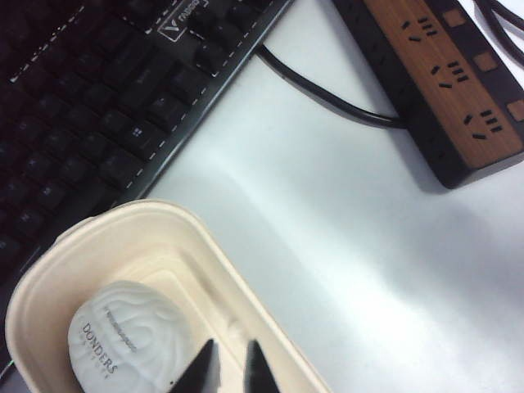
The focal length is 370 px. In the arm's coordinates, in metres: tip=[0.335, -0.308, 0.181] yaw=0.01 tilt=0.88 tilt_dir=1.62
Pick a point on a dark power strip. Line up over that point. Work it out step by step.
Dark power strip: at (459, 100)
Spot straight below the gripper: (261, 344)
Error right in the image ≈ 0.130 m
Error up in the image ≈ 0.156 m
Image right, in the arm's axes = (cos(yaw), sin(yaw)) = (cos(0.01), sin(0.01)) = (1.000, 0.010)
Image up, in the arm's axes = (-sin(yaw), cos(yaw)) = (-0.010, 1.000)
Move = error right × image right + error up × image up = 0.130 × (1.000, 0.010) + 0.156 × (-0.010, 1.000) = (0.128, 0.157) m
New position = tip + move = (0.335, -0.308) + (0.128, 0.157) = (0.463, -0.151) m
Distance to move = √(0.128² + 0.157²) = 0.203 m
Already lined up (within 0.02 m)? 0.203 ≥ 0.02, so no
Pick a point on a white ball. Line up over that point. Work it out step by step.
White ball: at (129, 340)
Spot straight below the gripper: (261, 344)
Error right in the image ≈ -0.062 m
Error up in the image ≈ 0.001 m
Image right, in the arm's axes = (cos(yaw), sin(yaw)) = (cos(0.01), sin(0.01)) = (1.000, 0.010)
Image up, in the arm's axes = (-sin(yaw), cos(yaw)) = (-0.010, 1.000)
Move = error right × image right + error up × image up = -0.062 × (1.000, 0.010) + 0.001 × (-0.010, 1.000) = (-0.062, 0.000) m
New position = tip + move = (0.335, -0.308) + (-0.062, 0.000) = (0.273, -0.308) m
Distance to move = √((-0.062)² + 0.000²) = 0.062 m
Already lined up (within 0.02 m)? 0.062 ≥ 0.02, so no
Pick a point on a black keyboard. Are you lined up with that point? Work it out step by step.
Black keyboard: at (108, 85)
Spot straight below the gripper: (261, 344)
Error right in the image ≈ -0.100 m
Error up in the image ≈ 0.153 m
Image right, in the arm's axes = (cos(yaw), sin(yaw)) = (cos(0.01), sin(0.01)) = (1.000, 0.010)
Image up, in the arm's axes = (-sin(yaw), cos(yaw)) = (-0.010, 1.000)
Move = error right × image right + error up × image up = -0.100 × (1.000, 0.010) + 0.153 × (-0.010, 1.000) = (-0.102, 0.152) m
New position = tip + move = (0.335, -0.308) + (-0.102, 0.152) = (0.233, -0.156) m
Distance to move = √((-0.102)² + 0.152²) = 0.183 m
Lined up (within 0.02 m)? 0.183 ≥ 0.02, so no
